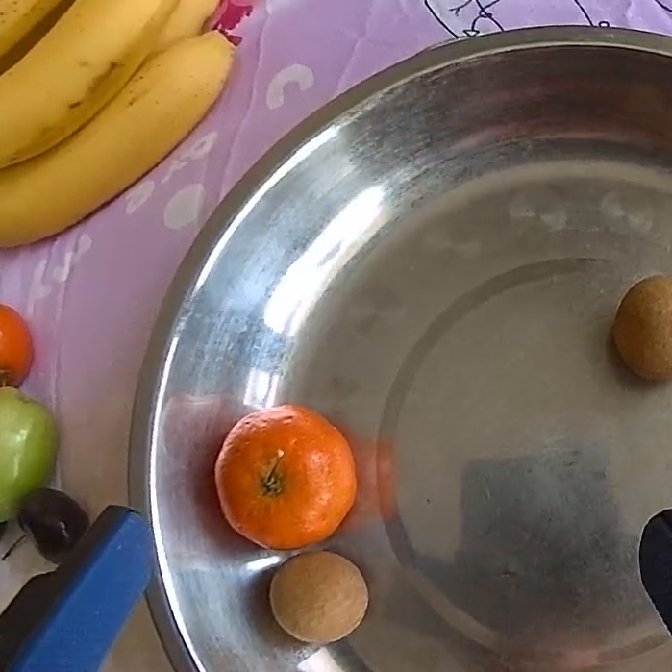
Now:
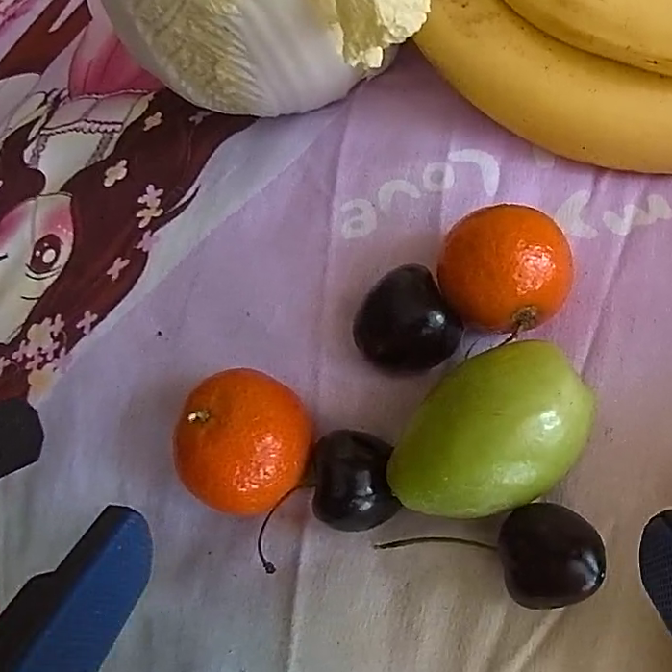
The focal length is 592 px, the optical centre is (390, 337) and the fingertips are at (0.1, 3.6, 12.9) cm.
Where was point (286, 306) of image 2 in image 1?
out of view
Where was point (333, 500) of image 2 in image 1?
out of view
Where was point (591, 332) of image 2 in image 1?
[55, 359]
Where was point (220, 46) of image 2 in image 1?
out of view
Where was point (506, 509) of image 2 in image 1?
[12, 507]
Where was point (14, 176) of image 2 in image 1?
out of view
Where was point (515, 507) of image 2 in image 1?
[18, 503]
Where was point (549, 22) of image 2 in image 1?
out of view
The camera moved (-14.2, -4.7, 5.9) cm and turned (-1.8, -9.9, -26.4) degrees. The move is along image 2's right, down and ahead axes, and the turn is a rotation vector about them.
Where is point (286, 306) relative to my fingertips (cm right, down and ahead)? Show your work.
In image 1: out of view, so can't triangulate
Estimated depth ≈ 18.9 cm
Right of the camera = (x - centre x) × depth / focal length = (286 - 390) × 18.9 / 592 = -3.3 cm
Down from the camera = (y - centre y) × depth / focal length = (306 - 337) × 18.9 / 592 = -1.0 cm
Offset = (right, down, depth) - fingertips = (-3.3, -1.0, 18.9) - (0.1, 3.6, 12.9) = (-3.4, -4.6, 6.0) cm
Is that point where the fingertips would close? no
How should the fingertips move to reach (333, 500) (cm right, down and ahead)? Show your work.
In image 1: out of view, so can't triangulate
Estimated depth ≈ 14.9 cm
Right of the camera = (x - centre x) × depth / focal length = (333 - 390) × 14.9 / 592 = -1.4 cm
Down from the camera = (y - centre y) × depth / focal length = (500 - 337) × 14.9 / 592 = 4.1 cm
Offset = (right, down, depth) - fingertips = (-1.4, 4.1, 14.9) - (0.1, 3.6, 12.9) = (-1.5, 0.5, 2.0) cm
Is that point where the fingertips would close? no
